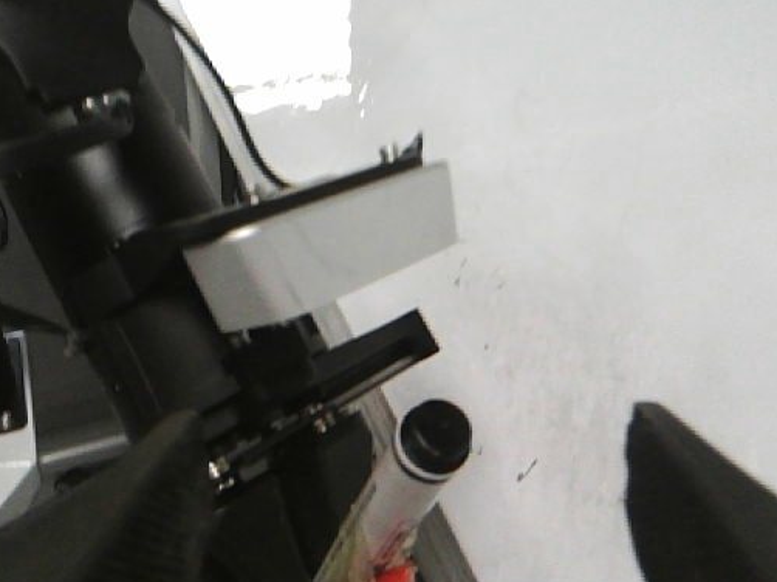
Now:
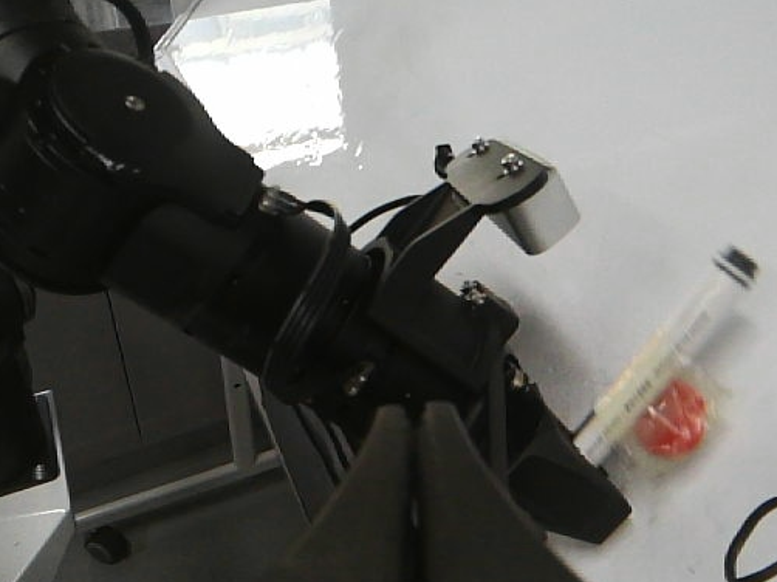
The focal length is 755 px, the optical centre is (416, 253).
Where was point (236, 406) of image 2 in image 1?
hidden
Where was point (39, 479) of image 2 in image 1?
[5, 427]
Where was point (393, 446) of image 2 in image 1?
on the gripper
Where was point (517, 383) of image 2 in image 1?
moved
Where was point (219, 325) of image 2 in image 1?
moved
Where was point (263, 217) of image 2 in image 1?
moved
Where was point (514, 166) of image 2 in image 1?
moved
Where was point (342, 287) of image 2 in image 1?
moved
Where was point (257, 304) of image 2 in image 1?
moved
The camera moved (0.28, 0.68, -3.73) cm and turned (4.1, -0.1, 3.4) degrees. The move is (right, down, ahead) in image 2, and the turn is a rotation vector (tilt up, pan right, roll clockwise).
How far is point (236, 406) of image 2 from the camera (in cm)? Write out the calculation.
Same point in image 1: hidden, so can't triangulate
Depth by eye ≈ 122.7 cm
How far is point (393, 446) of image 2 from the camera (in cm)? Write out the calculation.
Same point in image 1: it moves with the camera, so can't triangulate
Depth by eye ≈ 9.5 cm
